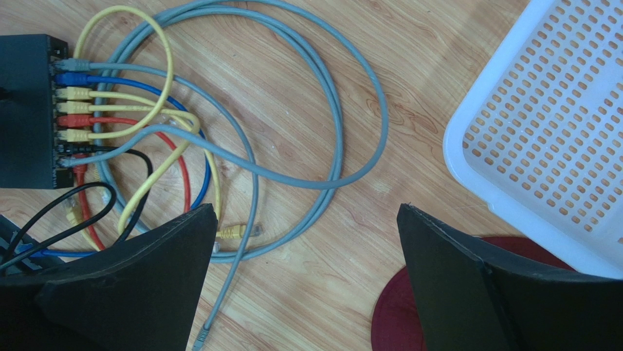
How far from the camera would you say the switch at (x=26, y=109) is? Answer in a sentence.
It's 12.7 in away.

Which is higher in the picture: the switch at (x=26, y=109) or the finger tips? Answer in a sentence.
In the picture, the switch at (x=26, y=109) appears higher than the finger tips.

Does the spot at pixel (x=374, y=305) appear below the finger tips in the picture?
Yes.

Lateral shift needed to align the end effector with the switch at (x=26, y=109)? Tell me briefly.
11.5 in to the left or so.

